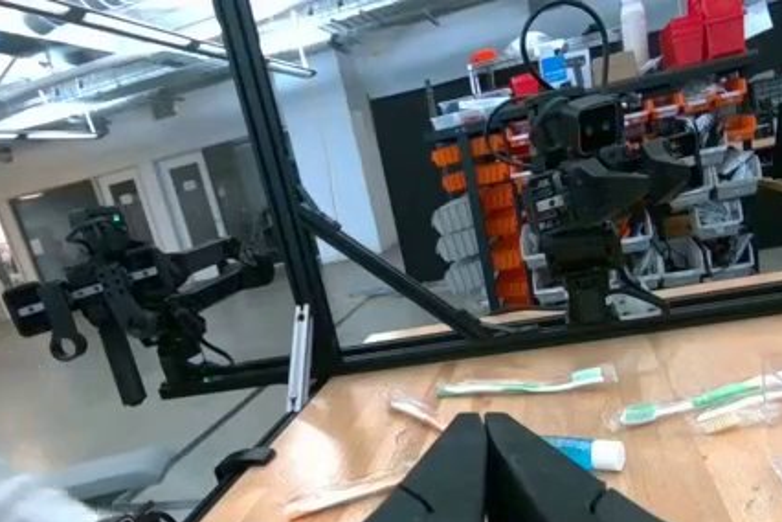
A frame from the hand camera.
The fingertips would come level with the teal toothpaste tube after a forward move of 12.1 in.
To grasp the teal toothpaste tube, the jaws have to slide right.
